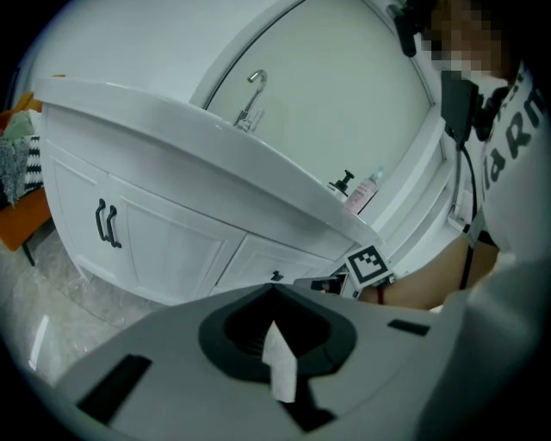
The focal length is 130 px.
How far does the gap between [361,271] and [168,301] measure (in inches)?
24.05

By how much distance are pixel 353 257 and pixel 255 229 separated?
0.603ft

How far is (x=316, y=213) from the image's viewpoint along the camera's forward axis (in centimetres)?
20.3

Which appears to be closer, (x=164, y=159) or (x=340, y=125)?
(x=164, y=159)

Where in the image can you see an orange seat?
(18,207)

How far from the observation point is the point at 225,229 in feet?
0.77

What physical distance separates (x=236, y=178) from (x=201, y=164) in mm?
56

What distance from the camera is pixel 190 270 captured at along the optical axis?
283 mm

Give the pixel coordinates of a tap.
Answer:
[255,96]

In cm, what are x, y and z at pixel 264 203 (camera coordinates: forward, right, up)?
(22.0, -1.6, 3.0)

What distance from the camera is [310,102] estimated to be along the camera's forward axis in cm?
62.9

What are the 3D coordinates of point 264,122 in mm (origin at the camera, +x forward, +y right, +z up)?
(665, -56, 590)

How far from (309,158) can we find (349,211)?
764 mm

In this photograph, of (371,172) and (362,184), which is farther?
(371,172)

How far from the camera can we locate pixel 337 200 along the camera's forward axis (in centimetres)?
19.6

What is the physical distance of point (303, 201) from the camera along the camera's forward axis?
18.6 centimetres

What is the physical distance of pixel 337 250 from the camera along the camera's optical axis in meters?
0.34

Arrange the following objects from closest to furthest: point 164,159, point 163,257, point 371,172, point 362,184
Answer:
point 164,159, point 163,257, point 362,184, point 371,172

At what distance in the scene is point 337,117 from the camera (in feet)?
2.29
